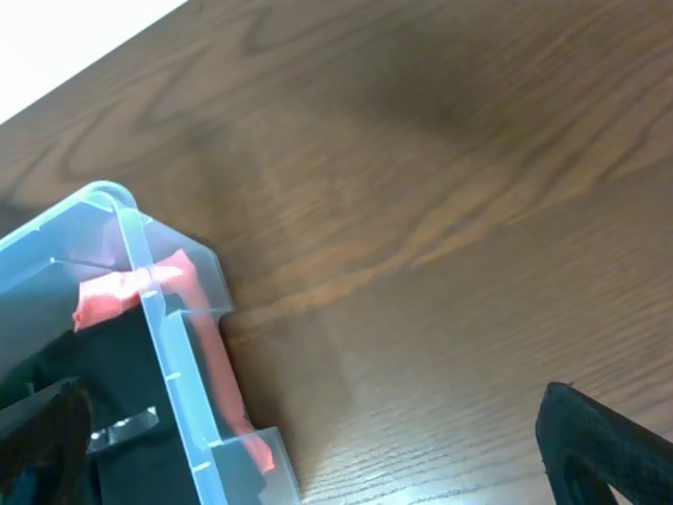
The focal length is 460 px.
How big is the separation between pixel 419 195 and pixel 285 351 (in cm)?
16.7

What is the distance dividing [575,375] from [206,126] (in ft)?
1.217

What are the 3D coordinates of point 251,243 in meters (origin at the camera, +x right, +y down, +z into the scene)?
(-0.075, -0.008, 0.399)

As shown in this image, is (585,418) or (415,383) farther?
(415,383)

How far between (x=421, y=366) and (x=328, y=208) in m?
0.147

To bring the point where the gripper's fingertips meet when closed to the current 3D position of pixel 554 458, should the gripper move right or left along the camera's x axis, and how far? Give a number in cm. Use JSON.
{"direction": "right", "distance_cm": 4.8}

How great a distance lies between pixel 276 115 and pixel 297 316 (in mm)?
182

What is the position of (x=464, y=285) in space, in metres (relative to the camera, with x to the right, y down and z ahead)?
(0.095, 0.025, 0.345)

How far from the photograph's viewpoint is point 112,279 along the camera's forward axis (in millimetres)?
364

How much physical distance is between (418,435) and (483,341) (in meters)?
0.084

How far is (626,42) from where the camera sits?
0.340 m

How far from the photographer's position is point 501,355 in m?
0.332

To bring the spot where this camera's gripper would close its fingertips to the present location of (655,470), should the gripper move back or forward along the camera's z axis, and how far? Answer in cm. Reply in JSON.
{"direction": "back", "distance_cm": 2.9}

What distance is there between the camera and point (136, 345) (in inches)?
12.48

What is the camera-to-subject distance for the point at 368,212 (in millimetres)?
375

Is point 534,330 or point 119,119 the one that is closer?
point 534,330

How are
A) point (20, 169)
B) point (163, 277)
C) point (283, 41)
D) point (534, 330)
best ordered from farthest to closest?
point (20, 169) → point (283, 41) → point (534, 330) → point (163, 277)

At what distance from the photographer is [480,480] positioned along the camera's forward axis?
323 millimetres

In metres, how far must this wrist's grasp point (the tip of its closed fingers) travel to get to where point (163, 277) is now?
0.226

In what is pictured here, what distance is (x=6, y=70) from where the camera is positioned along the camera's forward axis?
46.0 centimetres

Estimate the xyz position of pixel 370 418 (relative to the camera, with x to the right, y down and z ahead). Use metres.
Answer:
(0.026, 0.127, 0.349)

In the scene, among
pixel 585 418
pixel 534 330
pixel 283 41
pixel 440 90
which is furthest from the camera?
pixel 283 41

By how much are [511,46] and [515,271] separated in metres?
0.178

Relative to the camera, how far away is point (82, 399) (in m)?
0.091

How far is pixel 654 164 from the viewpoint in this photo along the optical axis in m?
0.324

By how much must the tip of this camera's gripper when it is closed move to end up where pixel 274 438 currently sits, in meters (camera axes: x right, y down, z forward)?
(-0.045, 0.113, 0.263)
